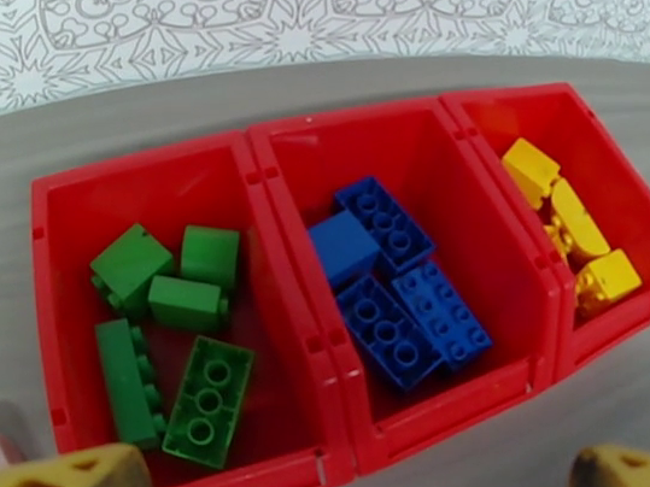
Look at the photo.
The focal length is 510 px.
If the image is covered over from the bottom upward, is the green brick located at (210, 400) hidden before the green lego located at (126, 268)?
yes

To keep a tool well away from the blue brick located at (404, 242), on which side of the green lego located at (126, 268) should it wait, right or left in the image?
left

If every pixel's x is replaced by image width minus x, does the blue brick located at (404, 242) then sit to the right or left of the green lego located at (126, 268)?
left

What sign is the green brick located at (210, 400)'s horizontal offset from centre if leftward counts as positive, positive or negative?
positive

